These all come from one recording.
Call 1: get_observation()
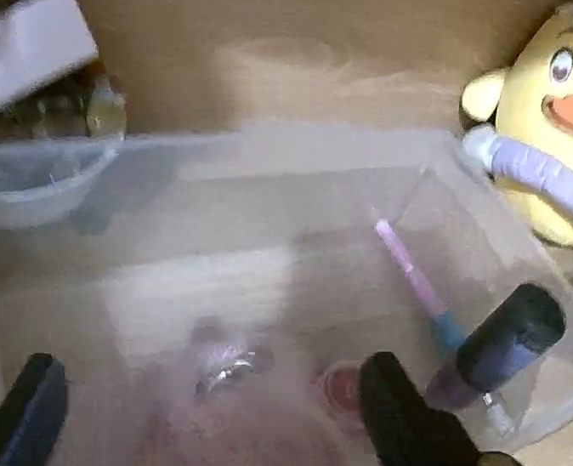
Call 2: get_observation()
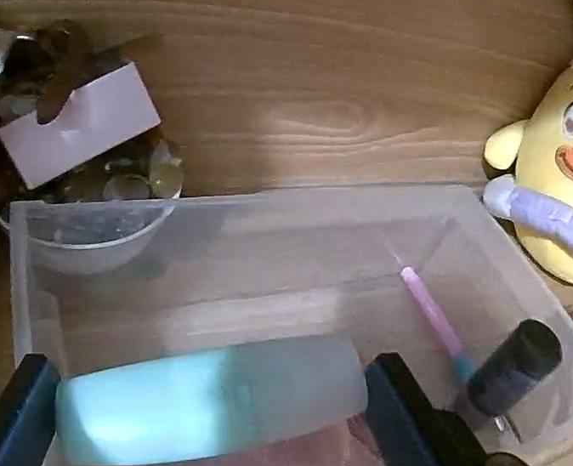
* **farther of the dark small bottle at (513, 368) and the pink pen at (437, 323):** the pink pen
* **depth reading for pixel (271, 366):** 0.115 m
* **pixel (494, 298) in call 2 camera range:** 0.291 m
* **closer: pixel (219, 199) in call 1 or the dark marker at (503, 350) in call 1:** the dark marker at (503, 350) in call 1
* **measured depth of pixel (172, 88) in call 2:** 0.305 m
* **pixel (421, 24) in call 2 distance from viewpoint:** 0.336 m
